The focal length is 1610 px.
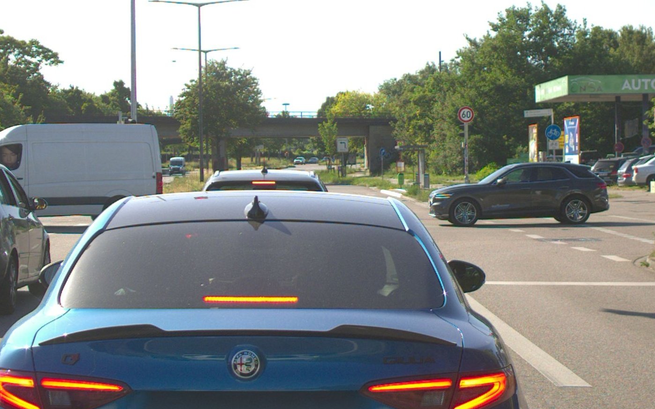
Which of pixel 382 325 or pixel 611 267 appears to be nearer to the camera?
pixel 382 325

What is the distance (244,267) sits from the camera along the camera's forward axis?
4697mm

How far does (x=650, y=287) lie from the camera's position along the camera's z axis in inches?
818

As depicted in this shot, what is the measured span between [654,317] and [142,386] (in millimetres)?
12788

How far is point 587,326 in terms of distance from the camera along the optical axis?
1576cm

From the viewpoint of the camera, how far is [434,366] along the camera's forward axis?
15.3 ft

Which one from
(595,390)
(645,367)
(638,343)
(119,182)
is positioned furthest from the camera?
(119,182)

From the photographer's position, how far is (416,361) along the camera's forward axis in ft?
15.3

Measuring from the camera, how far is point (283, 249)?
199 inches

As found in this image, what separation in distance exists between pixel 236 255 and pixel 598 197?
37269mm

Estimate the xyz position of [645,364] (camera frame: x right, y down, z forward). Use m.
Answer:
(2.53, 1.27, 12.84)

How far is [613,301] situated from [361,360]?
14402mm

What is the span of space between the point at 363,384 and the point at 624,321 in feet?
39.8

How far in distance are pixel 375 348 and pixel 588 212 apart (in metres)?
37.7

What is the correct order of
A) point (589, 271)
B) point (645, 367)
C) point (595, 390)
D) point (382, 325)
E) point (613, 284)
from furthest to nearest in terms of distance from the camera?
point (589, 271) > point (613, 284) > point (645, 367) > point (595, 390) > point (382, 325)

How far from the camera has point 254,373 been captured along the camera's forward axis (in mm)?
4561

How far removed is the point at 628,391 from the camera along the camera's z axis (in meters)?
11.2

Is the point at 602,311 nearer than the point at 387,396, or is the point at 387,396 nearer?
the point at 387,396

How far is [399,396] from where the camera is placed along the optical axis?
4.60 meters

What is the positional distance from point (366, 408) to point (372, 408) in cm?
18

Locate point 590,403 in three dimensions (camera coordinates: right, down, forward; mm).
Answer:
(1727, 1297, 10551)

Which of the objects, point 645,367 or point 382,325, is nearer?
point 382,325

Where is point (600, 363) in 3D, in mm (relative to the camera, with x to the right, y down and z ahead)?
(2162, 1251, 12758)
